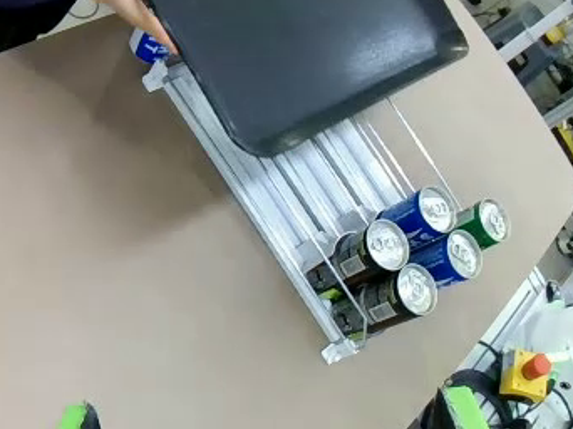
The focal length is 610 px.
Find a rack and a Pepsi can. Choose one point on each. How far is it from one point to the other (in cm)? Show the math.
Rack: pixel (317, 193), depth ~ 70.7 cm
Pepsi can: pixel (426, 215), depth ~ 58.3 cm
Difference across the image ~ 9.6 cm
Depth difference = 70.7 - 58.3 = 12.4 cm
Total distance = sqrt(difference across the image**2 + depth difference**2) = sqrt(9.6**2 + 12.4**2) = 15.7 cm
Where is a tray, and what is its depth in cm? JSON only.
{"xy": [299, 22], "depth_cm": 57.0}
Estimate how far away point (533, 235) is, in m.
0.888
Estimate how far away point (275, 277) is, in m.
0.653
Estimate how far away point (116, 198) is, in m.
0.603
